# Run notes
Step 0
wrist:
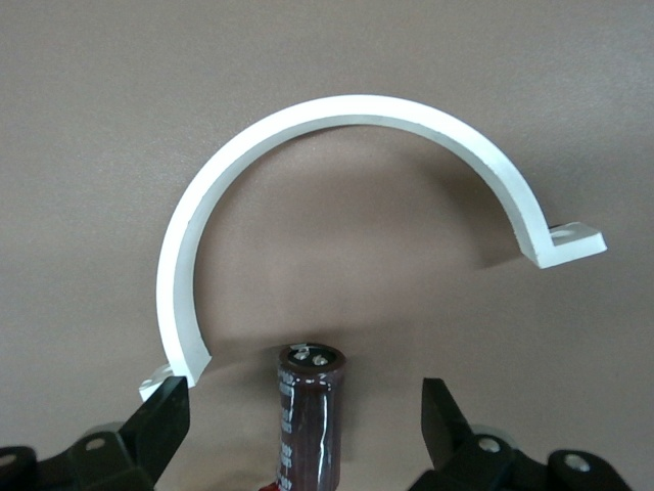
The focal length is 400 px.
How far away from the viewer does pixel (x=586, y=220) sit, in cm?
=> 17.1 centimetres.
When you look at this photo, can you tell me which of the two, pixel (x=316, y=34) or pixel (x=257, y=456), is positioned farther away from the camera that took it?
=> Pixel (x=257, y=456).
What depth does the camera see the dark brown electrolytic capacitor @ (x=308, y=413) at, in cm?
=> 16.3 centimetres.
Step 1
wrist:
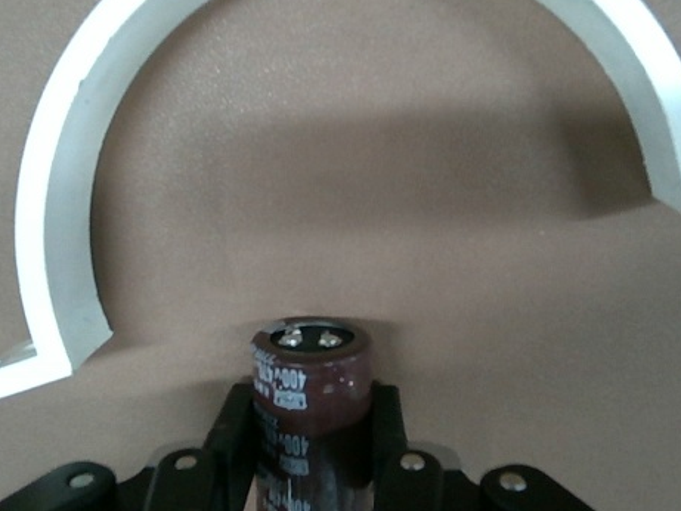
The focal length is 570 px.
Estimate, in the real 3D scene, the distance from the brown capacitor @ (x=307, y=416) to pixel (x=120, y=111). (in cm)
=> 9.0 centimetres.
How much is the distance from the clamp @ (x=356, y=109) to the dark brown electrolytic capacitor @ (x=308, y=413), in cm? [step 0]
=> 12.1 centimetres.
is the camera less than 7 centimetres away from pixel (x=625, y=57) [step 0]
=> Nope.
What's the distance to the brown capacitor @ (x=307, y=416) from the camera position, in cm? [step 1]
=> 13.4 centimetres.
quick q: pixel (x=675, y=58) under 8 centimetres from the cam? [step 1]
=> Nope.
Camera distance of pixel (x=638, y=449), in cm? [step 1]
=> 16.2 centimetres.
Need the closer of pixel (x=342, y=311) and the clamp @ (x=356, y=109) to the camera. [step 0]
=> The clamp @ (x=356, y=109).
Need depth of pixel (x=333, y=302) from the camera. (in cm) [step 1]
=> 15.7 centimetres.
